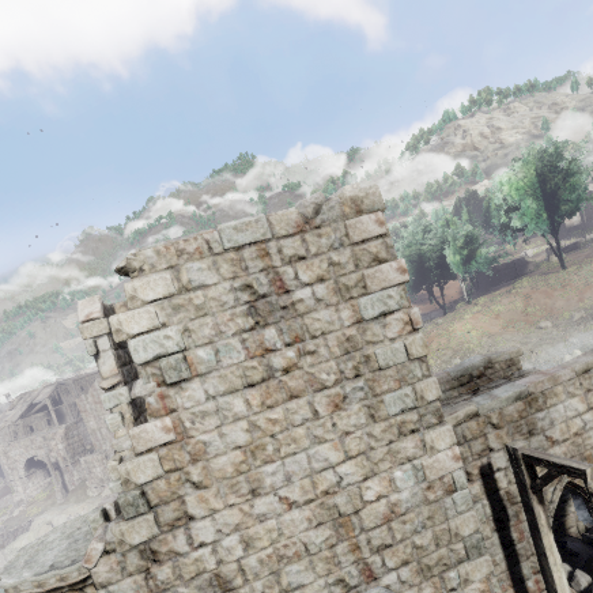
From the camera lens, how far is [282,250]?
6.97m

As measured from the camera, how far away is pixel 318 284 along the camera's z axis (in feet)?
23.0

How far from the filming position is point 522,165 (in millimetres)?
41116

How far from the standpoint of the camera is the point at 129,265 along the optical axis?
6.50 m

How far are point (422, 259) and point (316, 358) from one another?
149ft

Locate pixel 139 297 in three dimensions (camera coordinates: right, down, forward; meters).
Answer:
(-2.26, 0.04, 6.51)

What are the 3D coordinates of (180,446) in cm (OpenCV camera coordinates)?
(-173, 227, 647)

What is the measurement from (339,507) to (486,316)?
1487 inches

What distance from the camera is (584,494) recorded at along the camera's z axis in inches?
352

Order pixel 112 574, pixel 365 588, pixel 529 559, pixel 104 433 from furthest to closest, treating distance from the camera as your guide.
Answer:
1. pixel 104 433
2. pixel 529 559
3. pixel 365 588
4. pixel 112 574

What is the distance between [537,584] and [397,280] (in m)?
7.40

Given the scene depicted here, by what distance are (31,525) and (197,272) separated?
45301 mm

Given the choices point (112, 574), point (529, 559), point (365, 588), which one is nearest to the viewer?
point (112, 574)

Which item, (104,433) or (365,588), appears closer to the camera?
(365,588)

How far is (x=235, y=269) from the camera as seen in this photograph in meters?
6.83

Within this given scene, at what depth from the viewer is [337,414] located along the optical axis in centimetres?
691

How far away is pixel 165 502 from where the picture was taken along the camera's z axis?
20.9 feet

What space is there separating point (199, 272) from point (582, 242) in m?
56.1

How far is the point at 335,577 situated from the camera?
21.9ft

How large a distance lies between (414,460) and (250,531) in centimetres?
290

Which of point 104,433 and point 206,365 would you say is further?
point 104,433

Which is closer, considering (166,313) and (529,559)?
(166,313)

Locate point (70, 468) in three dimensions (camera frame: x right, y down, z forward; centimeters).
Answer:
(-2315, 1780, 4493)
